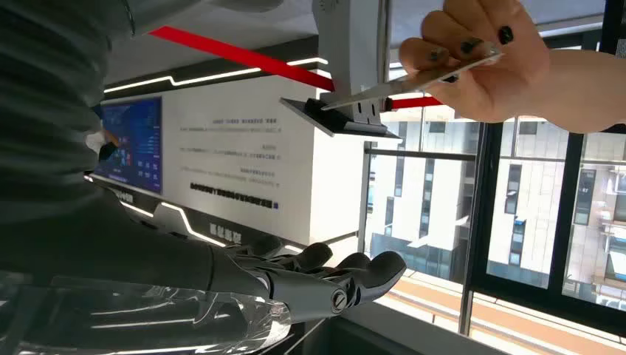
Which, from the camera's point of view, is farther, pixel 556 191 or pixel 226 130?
pixel 226 130

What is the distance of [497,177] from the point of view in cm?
284.2

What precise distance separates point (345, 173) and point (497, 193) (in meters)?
1.464

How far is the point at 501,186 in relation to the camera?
111.24 inches

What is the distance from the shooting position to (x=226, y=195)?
3.978 metres

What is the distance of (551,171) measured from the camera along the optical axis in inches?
102.94

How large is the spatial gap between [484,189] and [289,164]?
6.135ft

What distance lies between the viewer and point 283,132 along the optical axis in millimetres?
3368

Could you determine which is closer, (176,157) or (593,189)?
(593,189)

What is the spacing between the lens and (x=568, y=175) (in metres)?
2.549

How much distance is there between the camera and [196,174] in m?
4.382

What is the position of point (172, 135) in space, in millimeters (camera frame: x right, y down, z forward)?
(-2098, -687, 4756)

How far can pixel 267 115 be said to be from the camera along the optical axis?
3.514m

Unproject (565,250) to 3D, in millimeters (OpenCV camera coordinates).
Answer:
(2076, 564, 2582)

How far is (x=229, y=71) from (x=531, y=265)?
377.0cm

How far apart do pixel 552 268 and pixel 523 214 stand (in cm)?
48.8

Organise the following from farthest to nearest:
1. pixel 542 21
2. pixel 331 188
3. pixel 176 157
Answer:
pixel 176 157 → pixel 331 188 → pixel 542 21
